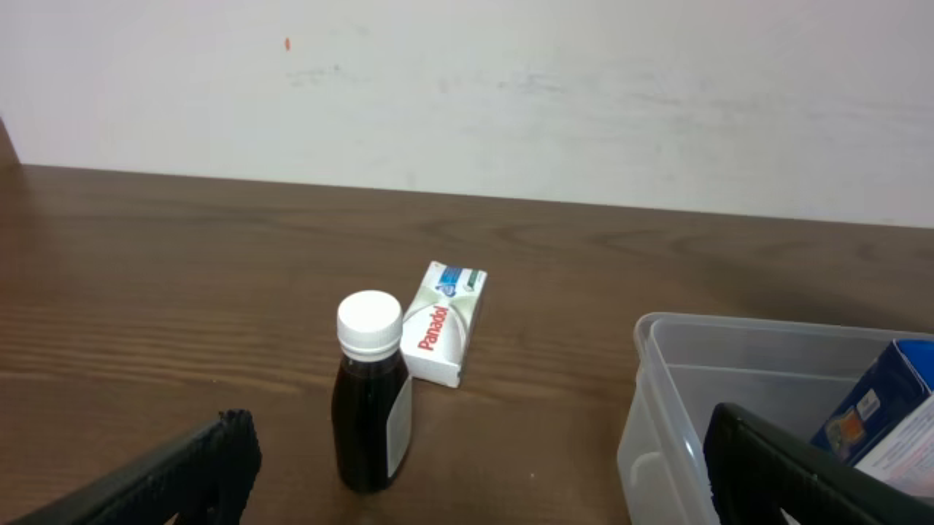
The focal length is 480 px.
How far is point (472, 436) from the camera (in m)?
0.30
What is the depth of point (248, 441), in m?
0.09
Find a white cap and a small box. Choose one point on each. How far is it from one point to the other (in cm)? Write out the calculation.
White cap: pixel (371, 308), depth ≈ 22.1 cm
Small box: pixel (442, 314), depth ≈ 35.5 cm
Offset in the image plane ≈ 3.1 cm
Depth offset = 35.5 - 22.1 = 13.4 cm
Total distance = sqrt(offset in the image plane^2 + depth offset^2) = sqrt(3.1^2 + 13.4^2) = 13.8 cm
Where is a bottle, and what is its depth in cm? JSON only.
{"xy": [371, 401], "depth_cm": 22.4}
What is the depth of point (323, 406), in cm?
31.1
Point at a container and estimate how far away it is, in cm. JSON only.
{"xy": [777, 366], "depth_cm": 26.1}
